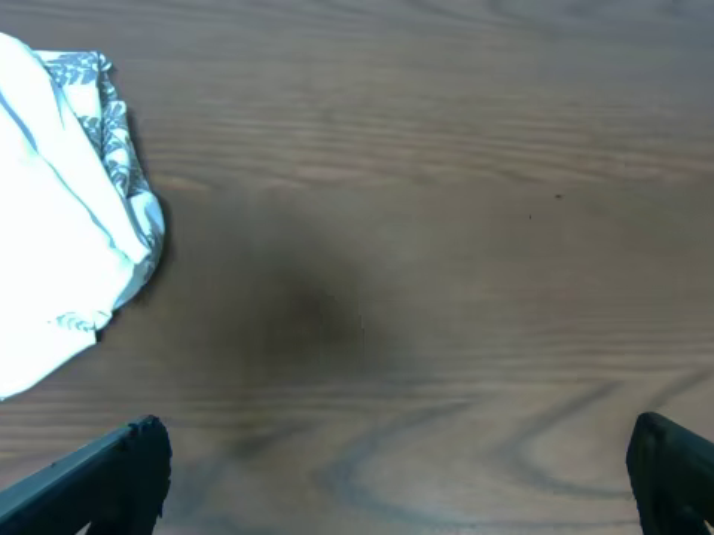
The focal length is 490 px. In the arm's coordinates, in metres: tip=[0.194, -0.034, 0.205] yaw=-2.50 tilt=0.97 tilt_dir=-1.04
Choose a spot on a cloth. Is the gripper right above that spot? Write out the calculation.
Cloth: at (37, 228)
Where the gripper would land: (326, 500)
Gap right in the image ≈ -0.177 m
Gap up in the image ≈ 0.134 m
Image right, in the arm's axes = (cos(yaw), sin(yaw)) = (cos(-2.50), sin(-2.50)) = (-0.801, -0.598)
Image up, in the arm's axes = (-sin(yaw), cos(yaw)) = (0.598, -0.801)
Move = gap right × image right + gap up × image up = -0.177 × (-0.801, -0.598) + 0.134 × (0.598, -0.801) = (0.222, -0.001) m
Goal = tip + move = (0.194, -0.034) + (0.222, -0.001) = (0.416, -0.035) m
Distance to move = √(0.222² + (-0.001)²) = 0.222 m
Lined up (within 0.02 m)? 0.222 ≥ 0.02, so no
